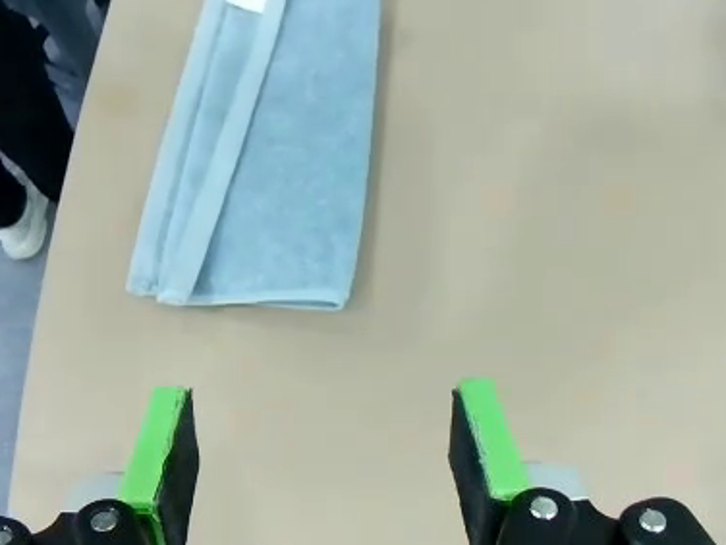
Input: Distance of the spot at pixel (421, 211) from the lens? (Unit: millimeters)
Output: 491 millimeters
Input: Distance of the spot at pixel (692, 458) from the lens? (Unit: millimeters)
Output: 415 millimeters
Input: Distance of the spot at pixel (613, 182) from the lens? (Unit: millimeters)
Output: 484 millimeters
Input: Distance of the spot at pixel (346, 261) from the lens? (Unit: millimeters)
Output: 468 millimeters
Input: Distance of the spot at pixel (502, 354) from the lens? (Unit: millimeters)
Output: 453 millimeters
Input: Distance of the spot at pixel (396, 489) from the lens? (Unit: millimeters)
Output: 431 millimeters
